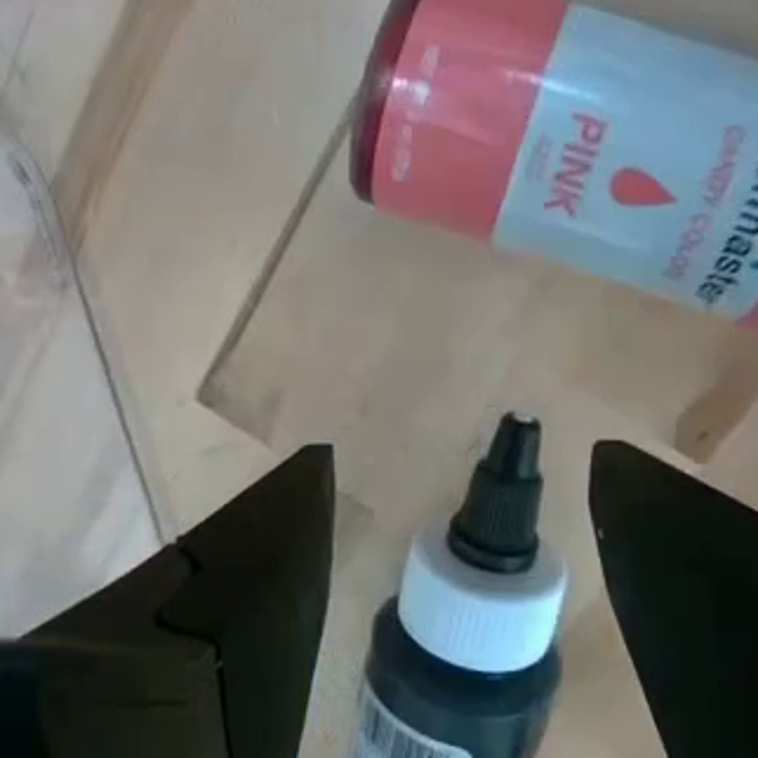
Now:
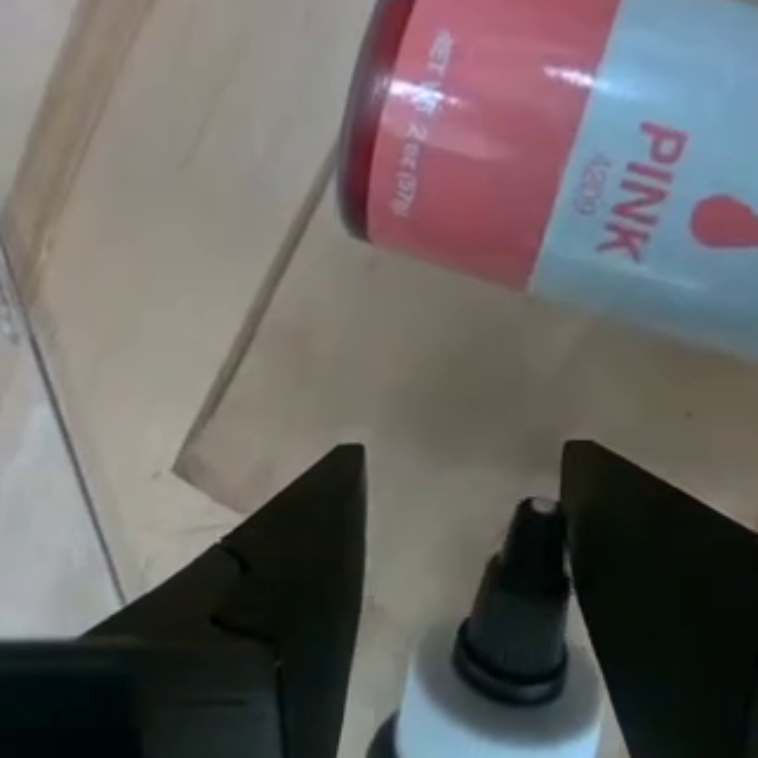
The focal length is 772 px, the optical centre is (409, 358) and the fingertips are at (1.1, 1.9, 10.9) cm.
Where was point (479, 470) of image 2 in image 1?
[456, 388]
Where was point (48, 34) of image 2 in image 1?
[97, 29]
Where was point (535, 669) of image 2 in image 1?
[514, 545]
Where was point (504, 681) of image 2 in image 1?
[490, 555]
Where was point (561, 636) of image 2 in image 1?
[534, 520]
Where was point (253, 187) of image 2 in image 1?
[270, 160]
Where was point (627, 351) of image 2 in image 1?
[566, 288]
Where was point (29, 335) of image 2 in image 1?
[76, 283]
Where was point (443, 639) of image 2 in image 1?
[439, 525]
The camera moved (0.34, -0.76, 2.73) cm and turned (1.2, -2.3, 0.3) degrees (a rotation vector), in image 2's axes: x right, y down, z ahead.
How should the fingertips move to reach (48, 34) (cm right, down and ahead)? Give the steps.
In image 1: (97, 29)
Lens distortion: small
Without the rotation = (97, 29) rotated by (-1.2, 2.3, -0.3) degrees = (133, 54)
Shift in x = 133 - 48 = 85 px
Pixels from centre = 133 - 409 = -276 px
Depth = (focal length · move right - pixels from centre · move ahead) / shift = (772 · 0.34 - (-276) · 2.73) / 85 = (262.48 - (-753.48)) / 85 = 1015.96 / 85 = 12.0 cm
Right of the camera = (x - centre x) · depth / focal length = (48 - 409) · 12.0 / 772 = -5.6 cm
Down from the camera = (y - centre y) · depth / focal length = (34 - 358) · 12.0 / 772 = -5.0 cm
From the fingertips = (right, down, depth) - fingertips = (-5.6, -5.0, 12.0) - (1.1, 1.9, 10.9) = (-6.7, -6.9, 1.1) cm
Between the fingers? no
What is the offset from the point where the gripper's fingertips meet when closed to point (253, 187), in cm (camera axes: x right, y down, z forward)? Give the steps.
In image 1: (270, 160)
Lens distortion: small
Without the rotation = (270, 160) rotated by (-1.2, 2.3, -0.3) degrees = (301, 179)
Shift in x = 301 - 253 = 48 px
Pixels from centre = 301 - 409 = -108 px
Depth = (focal length · move right - pixels from centre · move ahead) / shift = (772 · 0.34 - (-108) · 2.73) / 48 = (262.48 - (-294.84)) / 48 = 557.32 / 48 = 11.6 cm
Right of the camera = (x - centre x) · depth / focal length = (253 - 409) · 11.6 / 772 = -2.3 cm
Down from the camera = (y - centre y) · depth / focal length = (187 - 358) · 11.6 / 772 = -2.6 cm
From the fingertips = (right, down, depth) - fingertips = (-2.3, -2.6, 11.6) - (1.1, 1.9, 10.9) = (-3.4, -4.5, 0.7) cm
Between the fingers? no
